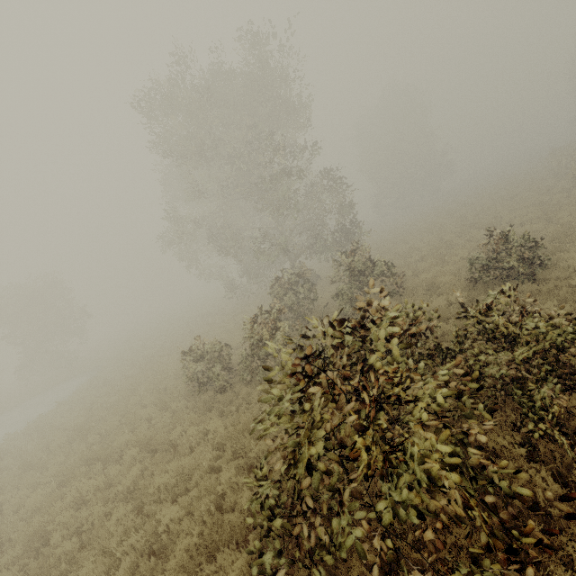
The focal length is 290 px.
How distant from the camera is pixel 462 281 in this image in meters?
10.7

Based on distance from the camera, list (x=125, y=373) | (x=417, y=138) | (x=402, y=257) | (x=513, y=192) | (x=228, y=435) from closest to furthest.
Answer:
(x=228, y=435), (x=402, y=257), (x=125, y=373), (x=513, y=192), (x=417, y=138)

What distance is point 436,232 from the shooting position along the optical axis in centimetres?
2203

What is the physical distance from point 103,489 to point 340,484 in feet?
29.1

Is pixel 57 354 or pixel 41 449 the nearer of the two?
pixel 41 449

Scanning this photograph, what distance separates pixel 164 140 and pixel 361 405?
20.2 m

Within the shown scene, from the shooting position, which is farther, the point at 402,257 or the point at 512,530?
the point at 402,257

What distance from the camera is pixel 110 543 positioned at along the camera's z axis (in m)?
5.85

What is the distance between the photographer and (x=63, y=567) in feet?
19.8

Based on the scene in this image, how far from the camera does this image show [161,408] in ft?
40.0

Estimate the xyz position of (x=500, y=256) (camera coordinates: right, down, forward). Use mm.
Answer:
(6963, -1045, 9422)

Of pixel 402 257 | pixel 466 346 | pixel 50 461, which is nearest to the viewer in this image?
pixel 466 346

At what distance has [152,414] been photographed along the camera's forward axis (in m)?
11.6

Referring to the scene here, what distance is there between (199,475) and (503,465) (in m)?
6.72

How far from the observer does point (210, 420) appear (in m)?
9.50

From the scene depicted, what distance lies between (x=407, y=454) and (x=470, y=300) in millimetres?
8761

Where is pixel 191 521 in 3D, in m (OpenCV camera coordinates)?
(-1.88, 4.53, 5.59)

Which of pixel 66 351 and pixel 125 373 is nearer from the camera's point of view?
pixel 125 373

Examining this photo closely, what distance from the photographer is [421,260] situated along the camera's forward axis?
56.7 feet
